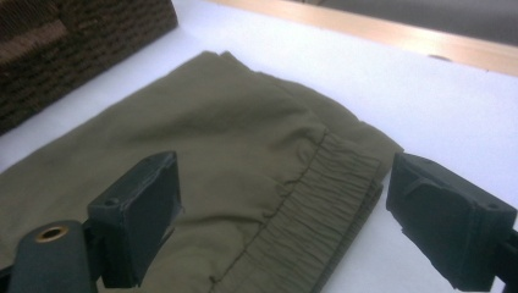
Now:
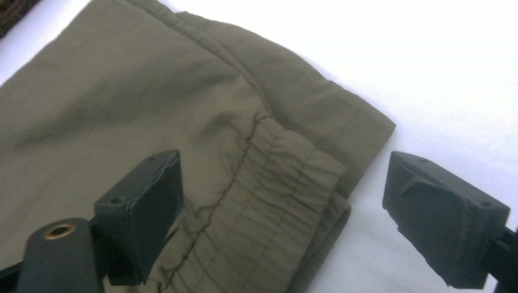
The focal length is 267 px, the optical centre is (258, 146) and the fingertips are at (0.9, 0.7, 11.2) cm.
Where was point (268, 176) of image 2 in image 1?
[333, 164]
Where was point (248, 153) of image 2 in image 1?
[318, 152]
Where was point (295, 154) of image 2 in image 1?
[352, 150]
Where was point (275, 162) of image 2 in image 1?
[339, 156]
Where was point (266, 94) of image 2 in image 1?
[326, 122]
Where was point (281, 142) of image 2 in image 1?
[342, 144]
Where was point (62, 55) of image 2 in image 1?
[172, 86]
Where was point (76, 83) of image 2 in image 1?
[186, 103]
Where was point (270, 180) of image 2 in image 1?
[335, 166]
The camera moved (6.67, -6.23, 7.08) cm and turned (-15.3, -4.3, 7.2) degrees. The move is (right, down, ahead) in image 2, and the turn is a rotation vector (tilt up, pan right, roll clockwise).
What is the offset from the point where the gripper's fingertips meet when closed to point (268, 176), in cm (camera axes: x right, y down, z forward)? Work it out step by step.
In image 1: (333, 164)
Lens distortion: small
Without the rotation = (333, 164) rotated by (15.3, 4.3, -7.2) degrees = (354, 80)
Shift in y = 80 - 176 = -96 px
Pixels from centre = 80 - 146 = -66 px
Depth = (focal length * move down - pixels from centre * move ahead) / shift = (267 * (-6.23) - (-66) * 7.08) / (-96) = (-1663.41 - (-467.28)) / (-96) = -1196.13 / (-96) = 12.5 cm
Right of the camera = (x - centre x) * depth / focal length = (268 - 258) * 12.5 / 267 = 0.5 cm
Down from the camera = (y - centre y) * depth / focal length = (176 - 146) * 12.5 / 267 = 1.4 cm
Offset = (right, down, depth) - fingertips = (0.5, 1.4, 12.5) - (0.9, 0.7, 11.2) = (-0.4, 0.7, 1.3) cm
Is that point where the fingertips would close? maybe
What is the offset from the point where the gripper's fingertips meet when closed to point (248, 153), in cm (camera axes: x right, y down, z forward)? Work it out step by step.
In image 1: (318, 152)
Lens distortion: small
Without the rotation = (318, 152) rotated by (15.3, 4.3, -7.2) degrees = (338, 69)
Shift in x = 338 - 248 = 90 px
Pixels from centre = 338 - 258 = 80 px
Depth = (focal length * move right - pixels from centre * move ahead) / shift = (267 * 6.67 - 80 * 7.08) / 90 = (1780.89 - 566.4) / 90 = 1214.49 / 90 = 13.5 cm
Right of the camera = (x - centre x) * depth / focal length = (248 - 258) * 13.5 / 267 = -0.5 cm
Down from the camera = (y - centre y) * depth / focal length = (153 - 146) * 13.5 / 267 = 0.4 cm
Offset = (right, down, depth) - fingertips = (-0.5, 0.4, 13.5) - (0.9, 0.7, 11.2) = (-1.4, -0.3, 2.3) cm
Is that point where the fingertips would close? no
